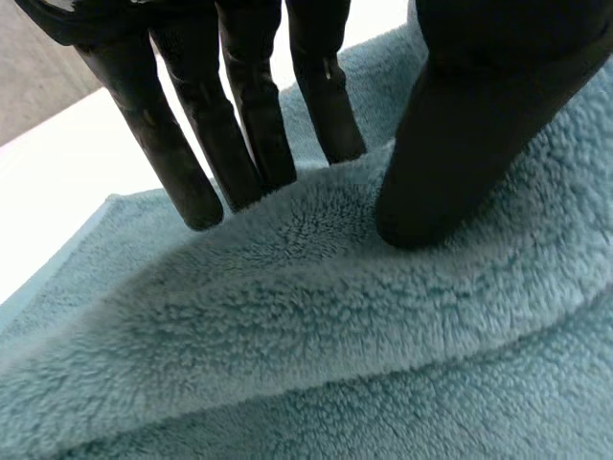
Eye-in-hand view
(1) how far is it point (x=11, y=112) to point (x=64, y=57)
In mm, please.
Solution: approximately 107 mm
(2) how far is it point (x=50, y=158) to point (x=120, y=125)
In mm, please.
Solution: approximately 84 mm
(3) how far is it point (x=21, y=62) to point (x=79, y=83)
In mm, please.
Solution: approximately 71 mm
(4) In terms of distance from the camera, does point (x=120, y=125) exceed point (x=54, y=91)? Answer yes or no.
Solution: no
